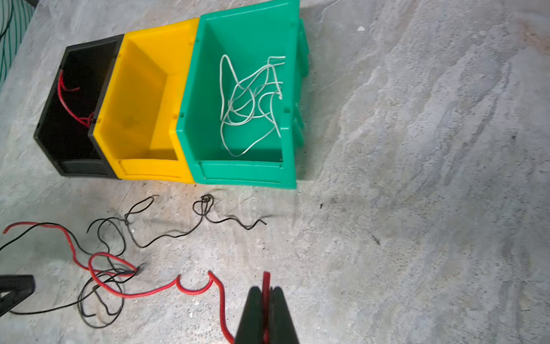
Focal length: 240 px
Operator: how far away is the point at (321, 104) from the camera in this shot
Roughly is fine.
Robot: The depth of the point at (321, 104) is 0.29 m.
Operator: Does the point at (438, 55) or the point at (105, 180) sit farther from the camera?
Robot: Given the point at (438, 55) and the point at (105, 180), the farther one from the lens is the point at (105, 180).
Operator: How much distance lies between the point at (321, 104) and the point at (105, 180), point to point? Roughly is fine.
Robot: Taking depth into account, the point at (321, 104) and the point at (105, 180) are 0.34 m apart.
